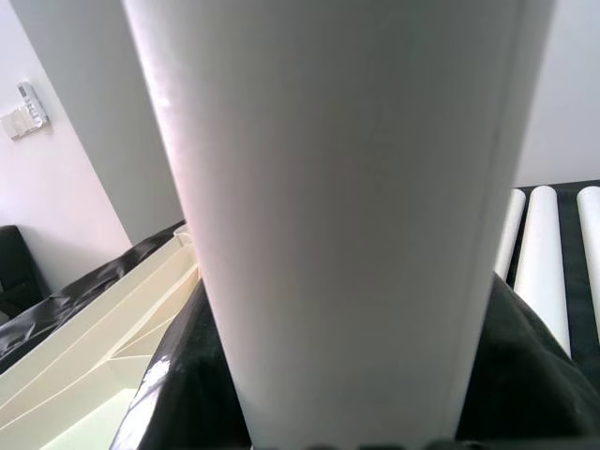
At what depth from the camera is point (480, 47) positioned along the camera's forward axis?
0.04m

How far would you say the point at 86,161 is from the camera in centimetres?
85.7

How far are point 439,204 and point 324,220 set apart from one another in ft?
0.05

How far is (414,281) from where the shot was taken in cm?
5.8

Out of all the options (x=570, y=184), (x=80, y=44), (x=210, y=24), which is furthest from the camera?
(x=80, y=44)

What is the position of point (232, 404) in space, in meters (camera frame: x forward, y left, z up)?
(0.062, 0.011, -0.030)

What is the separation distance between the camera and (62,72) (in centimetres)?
80.6

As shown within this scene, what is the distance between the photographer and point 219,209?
0.06 metres

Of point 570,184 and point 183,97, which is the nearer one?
point 183,97

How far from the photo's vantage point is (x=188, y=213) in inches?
2.49

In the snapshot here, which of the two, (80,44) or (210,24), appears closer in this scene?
(210,24)

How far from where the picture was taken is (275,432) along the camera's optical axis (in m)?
0.06

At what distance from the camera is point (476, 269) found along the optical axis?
0.06 metres

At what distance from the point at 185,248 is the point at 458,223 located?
0.48 meters

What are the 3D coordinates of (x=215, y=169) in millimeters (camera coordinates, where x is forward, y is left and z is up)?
(54, 12, 7)

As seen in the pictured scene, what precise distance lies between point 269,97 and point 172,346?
42mm

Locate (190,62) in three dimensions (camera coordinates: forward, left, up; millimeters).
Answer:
(47, 13, 20)

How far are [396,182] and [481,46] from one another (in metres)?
0.02

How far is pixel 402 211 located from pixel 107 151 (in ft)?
3.12

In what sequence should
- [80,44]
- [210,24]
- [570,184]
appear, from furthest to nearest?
1. [80,44]
2. [570,184]
3. [210,24]

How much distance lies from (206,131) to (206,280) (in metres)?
0.03

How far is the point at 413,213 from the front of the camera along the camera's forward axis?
53mm
